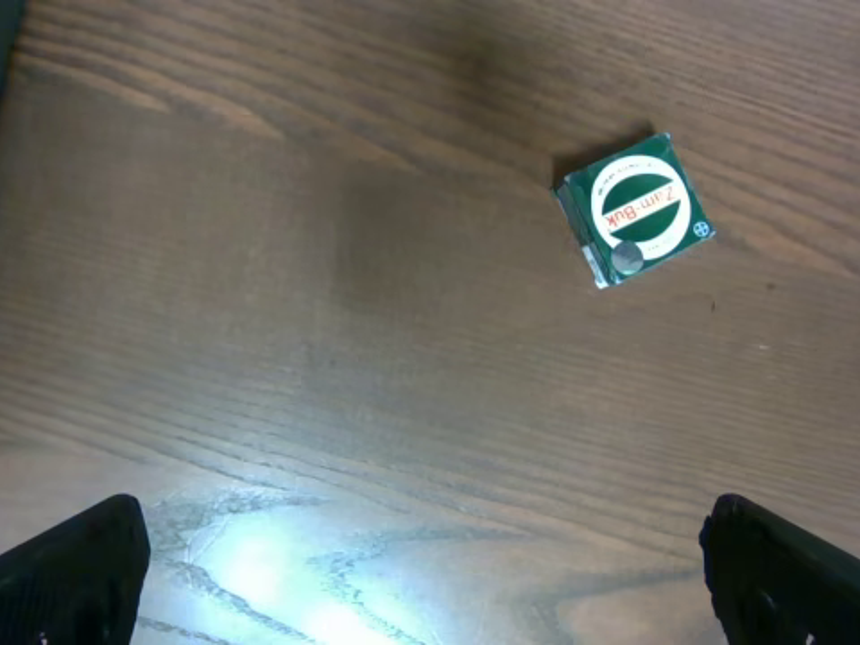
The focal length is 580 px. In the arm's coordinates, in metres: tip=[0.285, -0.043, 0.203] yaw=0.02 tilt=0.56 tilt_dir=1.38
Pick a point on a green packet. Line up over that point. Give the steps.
Green packet: at (627, 199)
Where the gripper would land: (364, 424)
Error right in the image: about 0.134 m
Error up in the image: about 0.118 m
Image right, in the arm's axes = (cos(yaw), sin(yaw)) = (cos(0.02), sin(0.02)) = (1.000, 0.020)
Image up, in the arm's axes = (-sin(yaw), cos(yaw)) = (-0.020, 1.000)
Move = error right * image right + error up * image up = 0.134 * (1.000, 0.020) + 0.118 * (-0.020, 1.000) = (0.132, 0.121) m
New position = tip + move = (0.285, -0.043) + (0.132, 0.121) = (0.417, 0.078) m
Distance to move = sqrt(0.132^2 + 0.121^2) = 0.179 m
Lined up before the move (within 0.02 m)? 0.179 >= 0.02, so no
